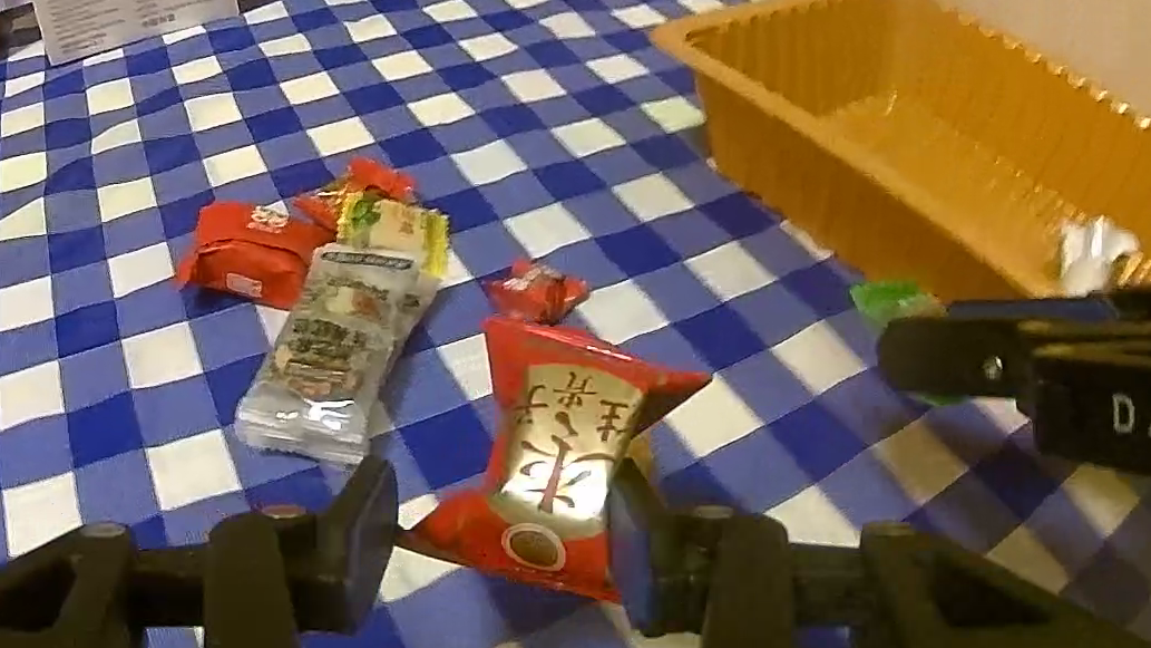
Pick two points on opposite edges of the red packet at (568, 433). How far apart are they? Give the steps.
True size ≈ 4.7 cm
Endpoints: (518, 579), (600, 341)
Size in the image = √((600 - 518)² + (579 - 341)²) = 252 px
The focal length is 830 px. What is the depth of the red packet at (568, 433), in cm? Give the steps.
Depth = focal length × true size / size in the image = 830 × 4.7 / 252 = 15.5 cm
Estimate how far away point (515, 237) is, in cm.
34.7
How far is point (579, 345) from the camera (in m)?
0.159
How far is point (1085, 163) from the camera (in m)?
0.360
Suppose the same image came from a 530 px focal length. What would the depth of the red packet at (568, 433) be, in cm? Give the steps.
Depth = focal length × true size / size in the image = 530 × 4.7 / 252 = 9.9 cm
